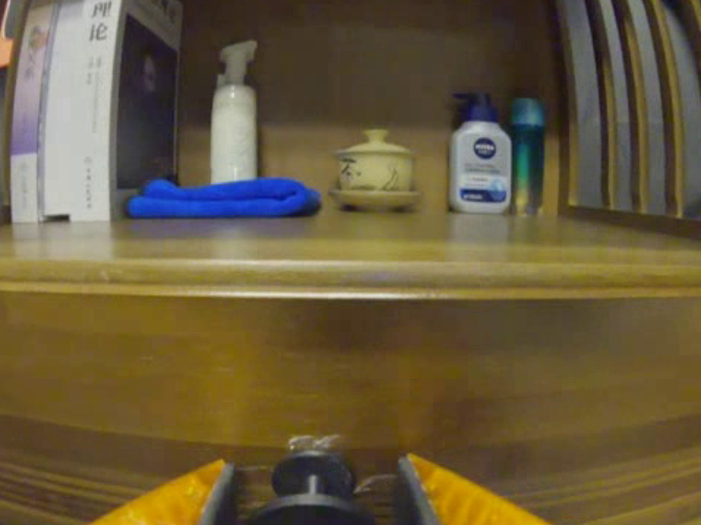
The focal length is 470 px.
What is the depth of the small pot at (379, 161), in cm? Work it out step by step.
Actual span ≈ 6.5 cm
Edge pixels: (338, 160), (413, 160)
Span in the image = 413 - 338 = 75 px
Distance from the camera = focal length · actual span / span in the image = 470 · 6.5 / 75 = 40.7 cm
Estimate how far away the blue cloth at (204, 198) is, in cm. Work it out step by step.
Actual span ≈ 14.2 cm
Edge pixels: (130, 199), (318, 197)
Span in the image = √((318 - 130)² + (199 - 197)²) = 188 px
Distance from the camera = focal length · actual span / span in the image = 470 · 14.2 / 188 = 35.5 cm
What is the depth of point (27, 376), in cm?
14.3
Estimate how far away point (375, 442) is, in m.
0.142
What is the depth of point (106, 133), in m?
0.310
